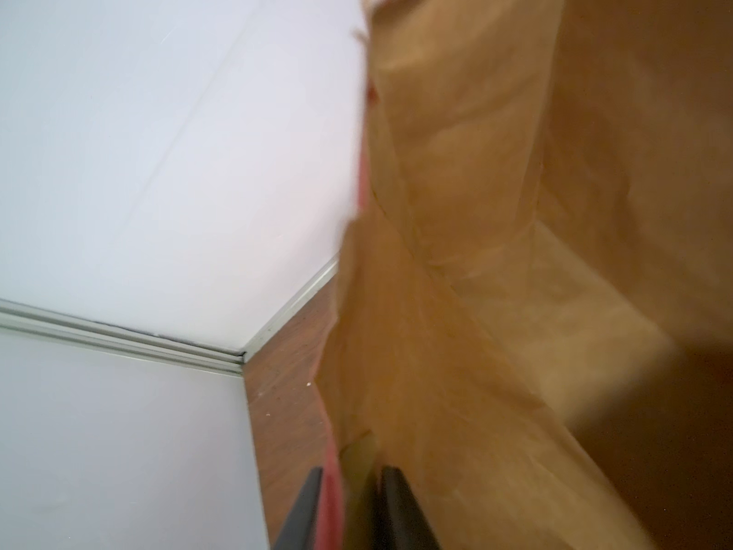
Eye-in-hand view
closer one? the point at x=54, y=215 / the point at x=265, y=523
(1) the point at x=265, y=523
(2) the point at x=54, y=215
2
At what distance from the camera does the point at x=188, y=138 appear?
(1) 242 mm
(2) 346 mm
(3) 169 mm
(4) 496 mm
2
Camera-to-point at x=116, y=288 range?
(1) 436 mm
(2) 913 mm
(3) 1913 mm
1
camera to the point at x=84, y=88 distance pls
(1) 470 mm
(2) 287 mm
2
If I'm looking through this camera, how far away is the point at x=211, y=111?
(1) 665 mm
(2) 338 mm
2
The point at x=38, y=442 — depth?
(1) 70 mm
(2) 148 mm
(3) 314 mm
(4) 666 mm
3
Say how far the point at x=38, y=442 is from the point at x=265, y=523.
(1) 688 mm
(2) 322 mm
2
